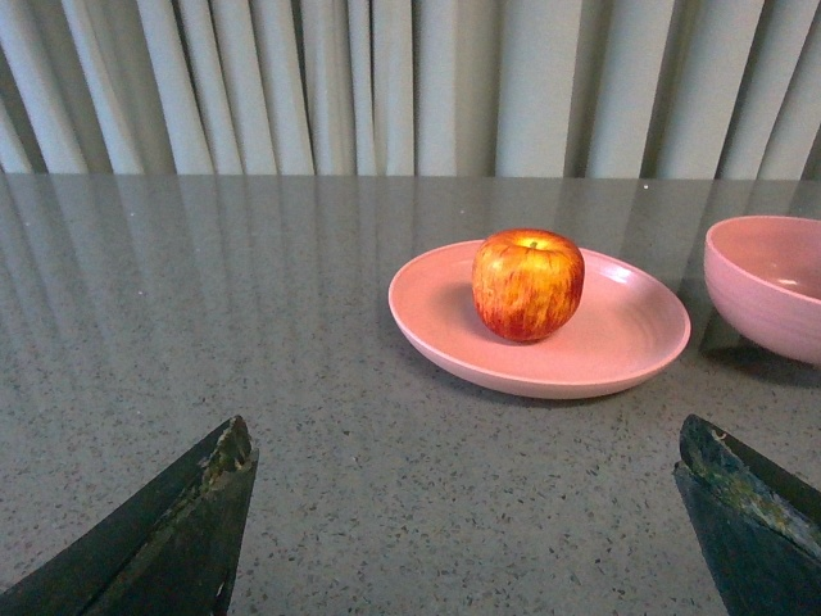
If the camera panned left, would the plate at x=629, y=327's distance from the centre of the view grow?
=> yes
Swinging the camera left or right would put the bowl at x=762, y=259 closer to the centre of view. Which is it?
=> right
In photo terms, if a rope tied to the bowl at x=762, y=259 is pulled leftwards, does the bowl at x=762, y=259 move toward the centre or away from the centre?
=> toward the centre
